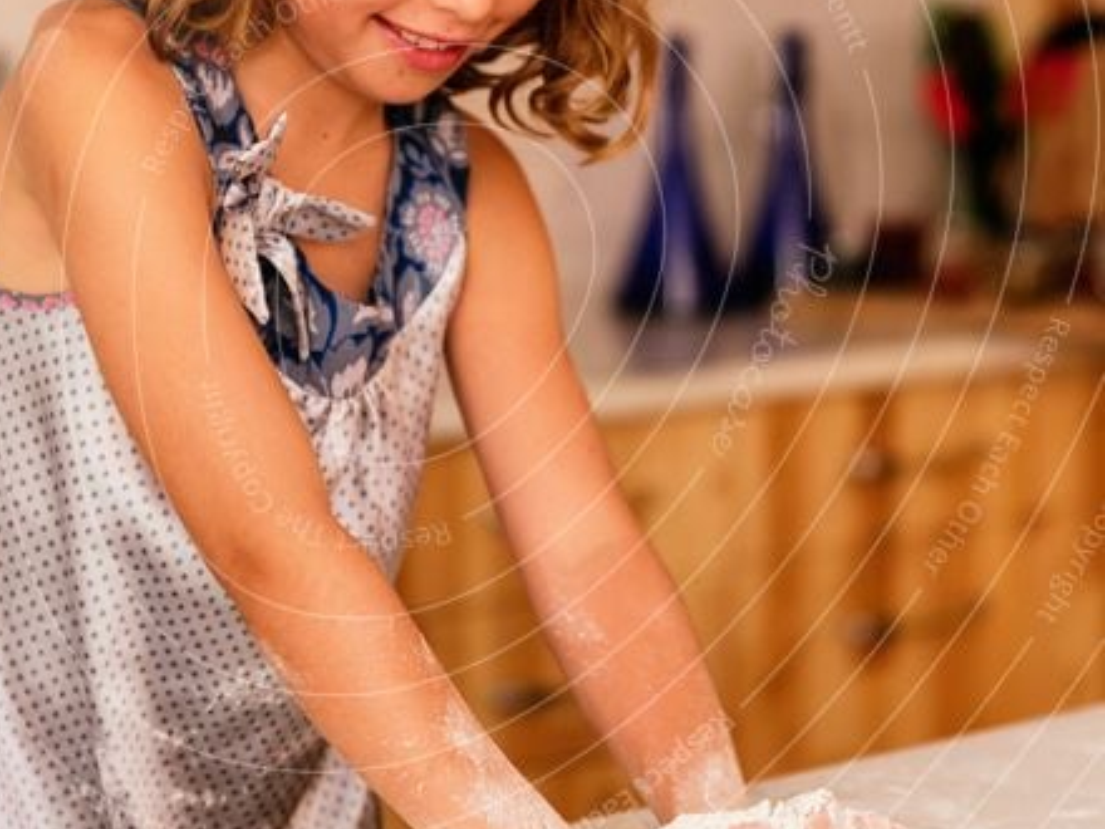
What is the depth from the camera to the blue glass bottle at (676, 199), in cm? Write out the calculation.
Opposite edges: (687, 40), (628, 325)
True size across the view: about 24.4 cm
Apparent size = sqrt((687 - 628)^2 + (325 - 40)^2) = 291 px
Focal length: about 2780 px
Distance from the camera = focal length * true size / apparent size = 2780 * 24.4 / 291 = 233.1 cm
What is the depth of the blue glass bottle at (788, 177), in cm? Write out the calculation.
Opposite edges: (801, 30), (746, 315)
True size across the view: about 25.2 cm
Apparent size = sqrt((801 - 746)^2 + (315 - 30)^2) = 290 px
Distance from the camera = focal length * true size / apparent size = 2780 * 25.2 / 290 = 241.6 cm
